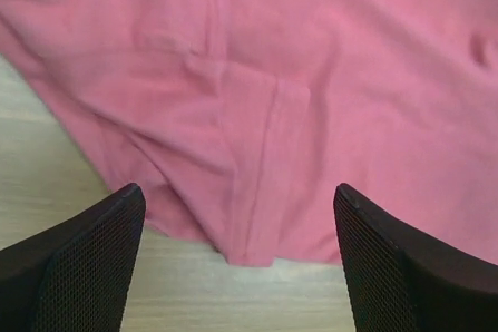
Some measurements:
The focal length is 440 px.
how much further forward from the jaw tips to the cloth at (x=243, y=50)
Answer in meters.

about 0.130m

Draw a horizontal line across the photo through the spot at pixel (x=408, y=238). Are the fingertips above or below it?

above

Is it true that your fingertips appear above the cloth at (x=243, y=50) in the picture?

no

